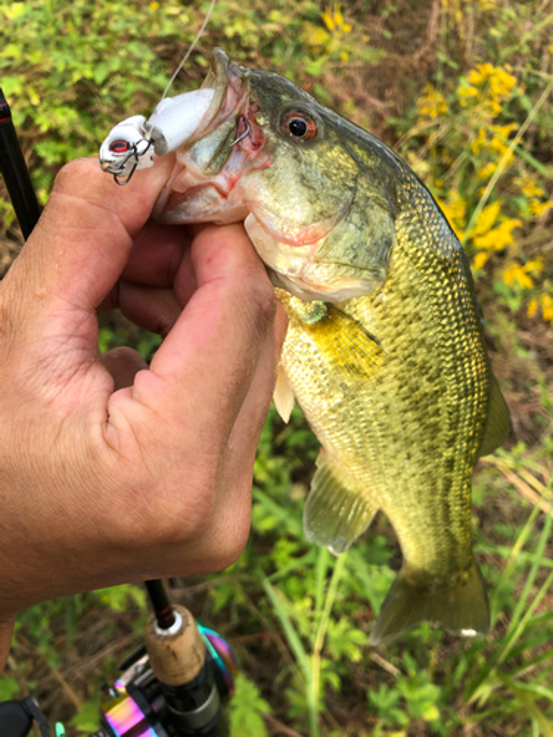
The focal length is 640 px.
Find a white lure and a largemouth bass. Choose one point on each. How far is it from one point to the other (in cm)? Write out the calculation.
White lure: at (154, 134), depth ≈ 19.0 cm
Largemouth bass: at (357, 329), depth ≈ 27.0 cm
Offset across the image ≈ 8.9 cm
Depth offset = 27.0 - 19.0 = 8.0 cm
Total distance = √(offset across the image² + depth offset²) = √(8.9² + 8.0²) = 12.0 cm
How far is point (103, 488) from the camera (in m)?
0.180
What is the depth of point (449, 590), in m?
0.373
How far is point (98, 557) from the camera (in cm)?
19.1
